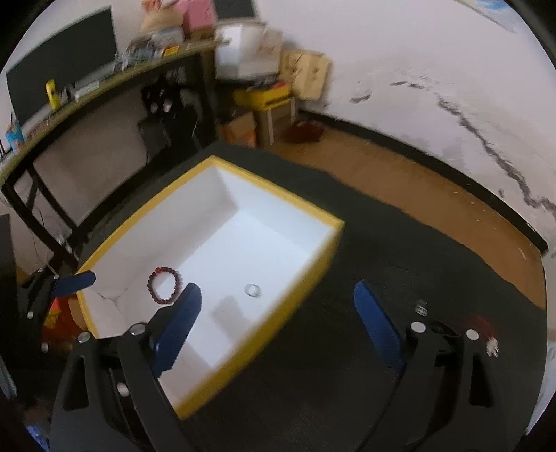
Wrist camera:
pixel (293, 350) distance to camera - 9.7 inches
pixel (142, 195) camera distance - 17.9 inches
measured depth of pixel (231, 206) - 15.9 inches
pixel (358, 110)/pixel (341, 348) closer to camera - Pixel (341, 348)
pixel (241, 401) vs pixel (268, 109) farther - Pixel (268, 109)
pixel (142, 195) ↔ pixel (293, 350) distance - 19.1 inches
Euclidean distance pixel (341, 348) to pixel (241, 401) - 6.0 inches
